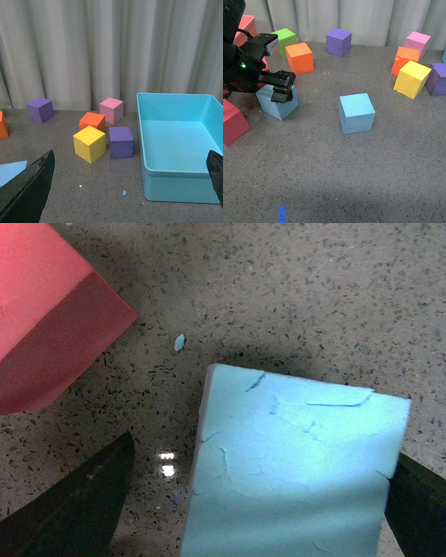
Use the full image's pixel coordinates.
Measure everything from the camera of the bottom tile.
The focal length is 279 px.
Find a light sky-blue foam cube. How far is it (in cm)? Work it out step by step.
Pixel: (293, 466)
Edges: (193, 459), (388, 490)
Apparent size = sqrt((388 - 193)^2 + (490 - 459)^2) = 197 px
Physical size ≈ 5.8 cm
Distance = focal length * physical size / apparent size = 279 * 5.8 / 197 = 8.2 cm
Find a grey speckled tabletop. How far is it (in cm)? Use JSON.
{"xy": [313, 306], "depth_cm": 13.5}
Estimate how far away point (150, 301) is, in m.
0.127
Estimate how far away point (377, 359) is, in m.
0.140
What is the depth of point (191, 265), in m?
0.128
